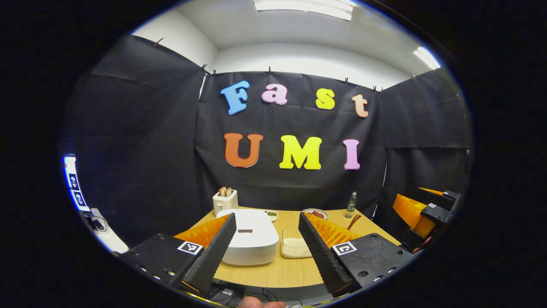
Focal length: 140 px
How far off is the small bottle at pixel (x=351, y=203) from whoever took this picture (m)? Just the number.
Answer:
0.759
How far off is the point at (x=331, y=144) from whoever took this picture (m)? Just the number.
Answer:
1.027
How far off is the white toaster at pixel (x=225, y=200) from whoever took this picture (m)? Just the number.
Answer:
0.734
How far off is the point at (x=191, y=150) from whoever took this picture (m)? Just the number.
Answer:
0.948
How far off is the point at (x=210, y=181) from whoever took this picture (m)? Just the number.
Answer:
1.043
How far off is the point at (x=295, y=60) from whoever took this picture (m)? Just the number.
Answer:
1.086
